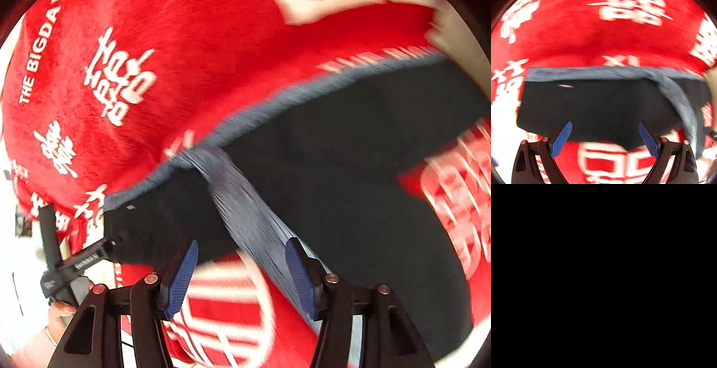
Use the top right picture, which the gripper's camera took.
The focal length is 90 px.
How far into the scene is the red blanket at (590, 35), counting from the camera, in cm? Just the number.
20.8
Depth-wise, the point at (646, 89) or the point at (564, 60): which comes first?
point at (646, 89)
Please verify whether the lens is less than 33 cm from the point at (668, 80).
yes
Give me the depth of the point at (599, 87). Answer in cm. Just the number.
21.8
Between the point at (622, 150) and the point at (551, 42), which is at greater depth?
point at (551, 42)
distance from the red blanket at (590, 35) to the point at (541, 148), in cm? Just the number.
27.2
How far does the point at (541, 148) lie from the point of view of this shot, in cm? Just the number.
5.1
